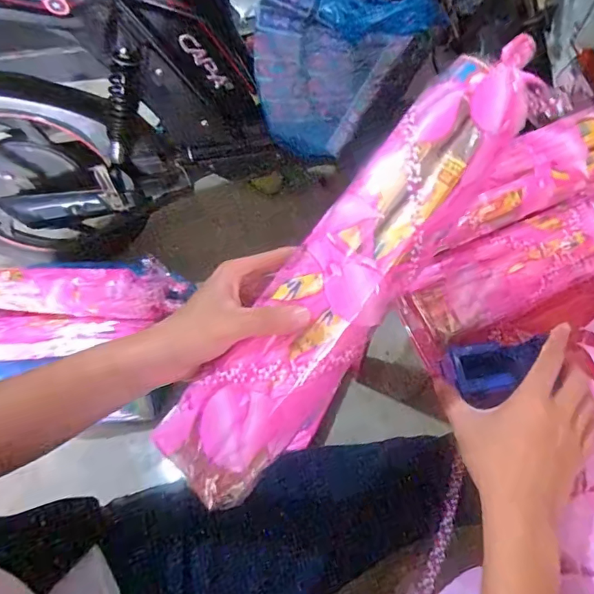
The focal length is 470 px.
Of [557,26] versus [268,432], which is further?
[557,26]

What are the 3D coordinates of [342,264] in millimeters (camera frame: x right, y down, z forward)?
(34, -24, 341)

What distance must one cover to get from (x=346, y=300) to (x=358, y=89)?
67.6 centimetres

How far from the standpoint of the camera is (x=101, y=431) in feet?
3.360

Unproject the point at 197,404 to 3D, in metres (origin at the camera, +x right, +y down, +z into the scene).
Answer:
(-0.074, 0.081, 0.370)

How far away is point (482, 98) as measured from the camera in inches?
12.61

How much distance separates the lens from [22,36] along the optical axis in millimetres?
1517

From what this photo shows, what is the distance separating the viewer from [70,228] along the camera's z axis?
1.196 meters

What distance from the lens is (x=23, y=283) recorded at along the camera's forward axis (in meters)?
0.930

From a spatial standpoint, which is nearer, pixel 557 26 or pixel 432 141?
pixel 432 141

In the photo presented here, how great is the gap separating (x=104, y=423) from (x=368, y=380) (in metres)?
0.552

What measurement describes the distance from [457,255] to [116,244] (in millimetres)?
1021

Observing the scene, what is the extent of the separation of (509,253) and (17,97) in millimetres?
964

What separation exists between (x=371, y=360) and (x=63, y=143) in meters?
0.804

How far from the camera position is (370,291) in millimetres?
342

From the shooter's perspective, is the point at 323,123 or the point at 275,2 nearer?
the point at 275,2

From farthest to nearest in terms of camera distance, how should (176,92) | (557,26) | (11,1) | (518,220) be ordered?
(557,26) > (176,92) > (11,1) > (518,220)

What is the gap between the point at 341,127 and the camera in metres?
0.928

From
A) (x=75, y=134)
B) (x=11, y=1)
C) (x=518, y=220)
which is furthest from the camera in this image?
(x=75, y=134)

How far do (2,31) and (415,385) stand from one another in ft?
5.301

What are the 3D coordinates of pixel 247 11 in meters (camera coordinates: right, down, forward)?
(-0.159, -0.937, 1.516)

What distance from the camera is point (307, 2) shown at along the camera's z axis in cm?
79.1

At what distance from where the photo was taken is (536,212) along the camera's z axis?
485 millimetres
